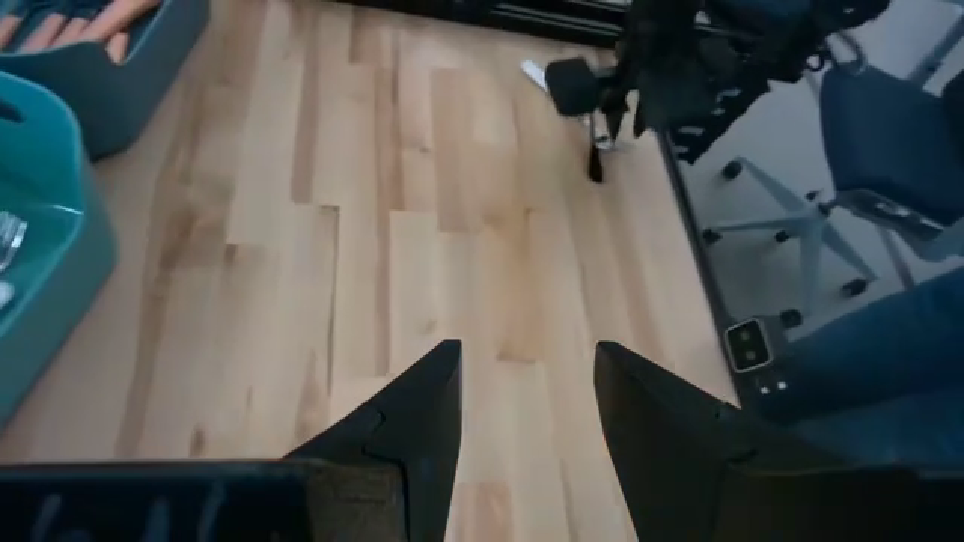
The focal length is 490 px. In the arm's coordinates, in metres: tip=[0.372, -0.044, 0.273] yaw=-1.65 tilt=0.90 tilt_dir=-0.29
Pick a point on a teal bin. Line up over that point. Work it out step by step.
Teal bin: at (62, 264)
Where the gripper would land: (402, 494)
Offset right in the picture ≈ -0.219 m
Offset up in the picture ≈ 0.112 m
Picture right, in the arm's axes = (cos(yaw), sin(yaw)) = (cos(-1.65), sin(-1.65)) = (-0.079, -0.997)
Picture up, in the arm's axes = (-sin(yaw), cos(yaw)) = (0.997, -0.079)
Move = offset right * picture right + offset up * picture up = -0.219 * (-0.079, -0.997) + 0.112 * (0.997, -0.079) = (0.129, 0.209) m
Target = tip + move = (0.372, -0.044) + (0.129, 0.209) = (0.501, 0.165) m
Distance to move = sqrt(0.129^2 + 0.209^2) = 0.246 m
Lined up before moving (within 0.02 m)? 0.246 >= 0.02, so no
